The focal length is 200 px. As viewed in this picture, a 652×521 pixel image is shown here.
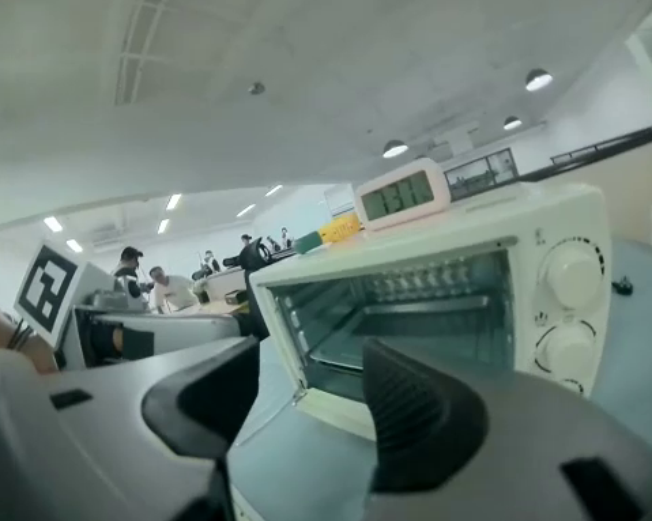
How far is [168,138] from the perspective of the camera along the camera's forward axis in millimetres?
1879

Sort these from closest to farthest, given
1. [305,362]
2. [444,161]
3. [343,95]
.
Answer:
[305,362] → [343,95] → [444,161]

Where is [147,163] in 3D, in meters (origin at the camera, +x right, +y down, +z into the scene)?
(-2.089, -1.092, 1.732)

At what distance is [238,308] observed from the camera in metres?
1.382

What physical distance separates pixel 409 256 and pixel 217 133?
10.825 feet

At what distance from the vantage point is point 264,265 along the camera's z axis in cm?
114.3

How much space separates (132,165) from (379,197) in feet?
9.134

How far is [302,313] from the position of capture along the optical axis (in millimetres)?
382

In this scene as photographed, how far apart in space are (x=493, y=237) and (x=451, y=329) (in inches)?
10.31

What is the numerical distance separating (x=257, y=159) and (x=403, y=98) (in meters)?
3.402

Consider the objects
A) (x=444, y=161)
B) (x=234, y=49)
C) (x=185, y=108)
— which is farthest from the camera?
(x=444, y=161)

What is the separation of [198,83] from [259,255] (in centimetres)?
282.7

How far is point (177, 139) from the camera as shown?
1.977 meters

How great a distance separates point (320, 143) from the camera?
3.998 m

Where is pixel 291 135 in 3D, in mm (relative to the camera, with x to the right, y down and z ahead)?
(-618, -2365, 3412)

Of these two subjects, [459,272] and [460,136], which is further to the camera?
[460,136]

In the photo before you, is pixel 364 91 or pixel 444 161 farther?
pixel 444 161

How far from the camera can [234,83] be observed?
84.73 inches

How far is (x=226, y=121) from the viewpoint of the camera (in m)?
2.472

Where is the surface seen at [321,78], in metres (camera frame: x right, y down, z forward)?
(-0.008, -2.941, 2.584)

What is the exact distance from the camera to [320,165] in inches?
158.54

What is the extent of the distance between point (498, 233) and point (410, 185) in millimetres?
165

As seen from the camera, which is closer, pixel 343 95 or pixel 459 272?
pixel 459 272
